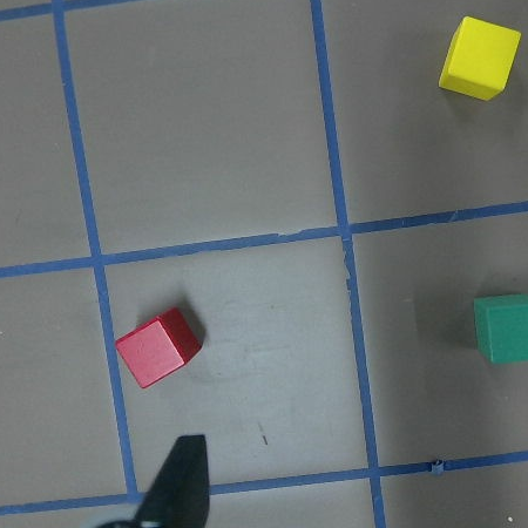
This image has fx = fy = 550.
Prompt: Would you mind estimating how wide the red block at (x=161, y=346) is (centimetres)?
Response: 6.2

